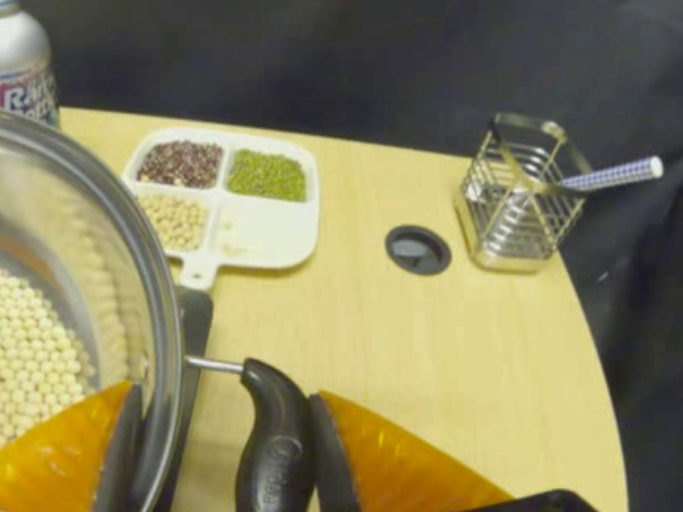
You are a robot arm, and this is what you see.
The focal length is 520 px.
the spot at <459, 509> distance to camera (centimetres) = 9.3
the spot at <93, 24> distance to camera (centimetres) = 48.1
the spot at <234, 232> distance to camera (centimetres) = 35.4
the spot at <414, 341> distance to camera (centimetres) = 33.0
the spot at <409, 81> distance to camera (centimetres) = 56.6
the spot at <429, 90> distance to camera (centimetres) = 57.7
